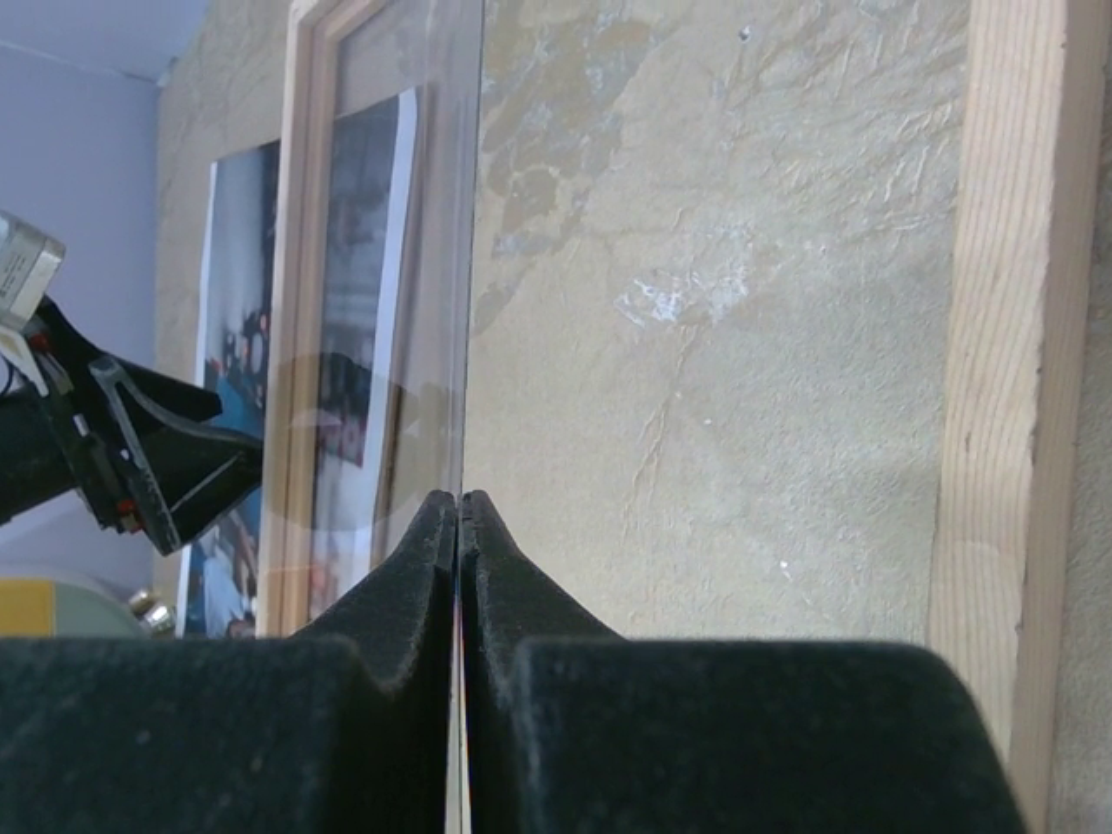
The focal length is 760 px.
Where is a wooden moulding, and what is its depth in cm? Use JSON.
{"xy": [296, 377], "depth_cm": 38.2}
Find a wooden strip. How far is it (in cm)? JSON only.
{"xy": [1038, 42], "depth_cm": 12.4}
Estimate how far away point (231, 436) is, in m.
0.383
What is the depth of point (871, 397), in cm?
16.3
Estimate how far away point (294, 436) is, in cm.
38.7
